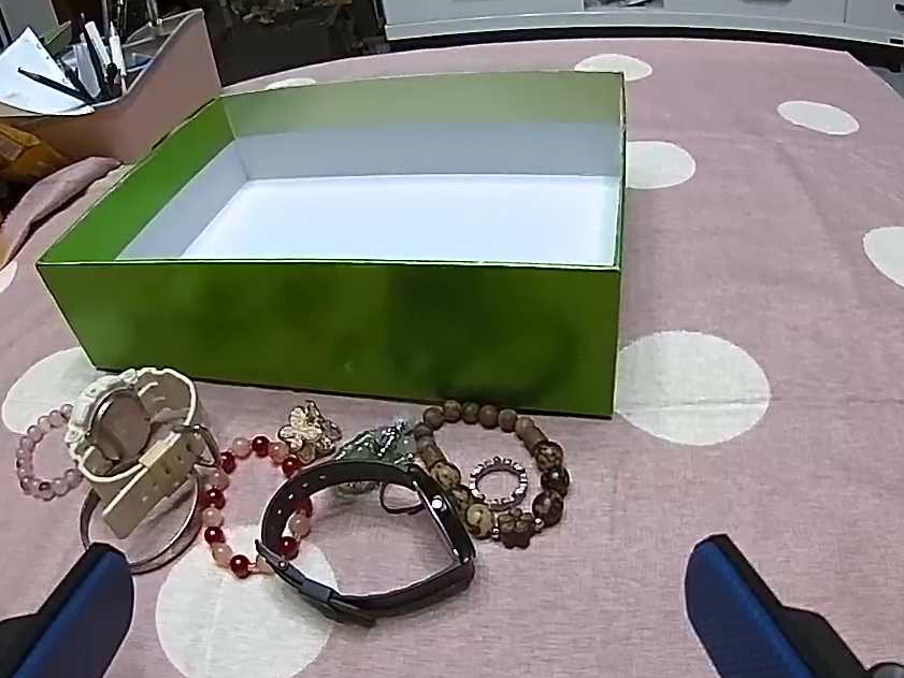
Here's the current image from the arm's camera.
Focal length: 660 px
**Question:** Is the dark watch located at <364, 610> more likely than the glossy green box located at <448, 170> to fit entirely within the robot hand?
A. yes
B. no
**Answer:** A

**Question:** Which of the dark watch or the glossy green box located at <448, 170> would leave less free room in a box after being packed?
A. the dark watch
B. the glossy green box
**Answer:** B

